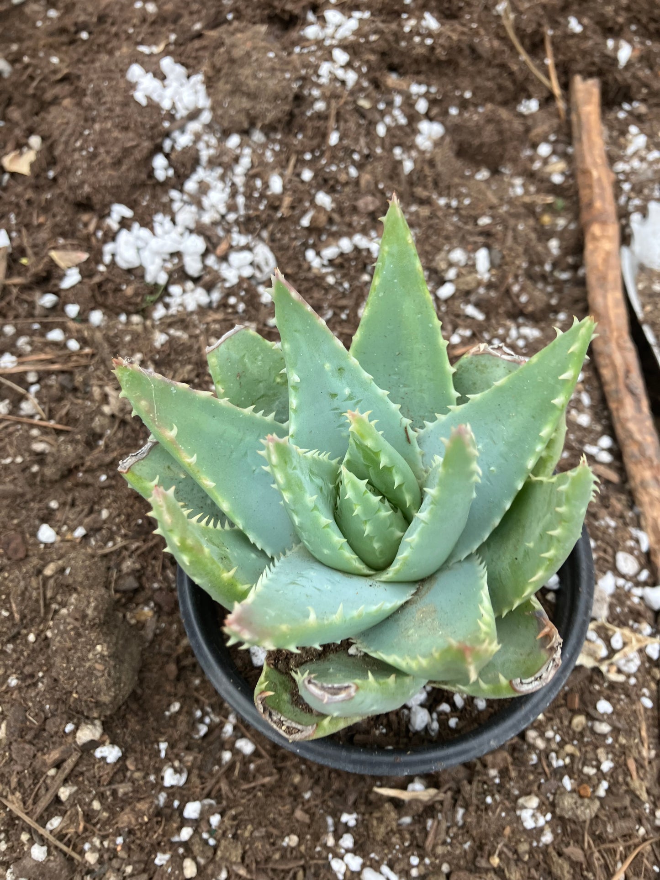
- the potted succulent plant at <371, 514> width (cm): 12.5
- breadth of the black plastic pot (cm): 9.7
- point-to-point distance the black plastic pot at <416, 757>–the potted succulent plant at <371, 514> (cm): 7.3
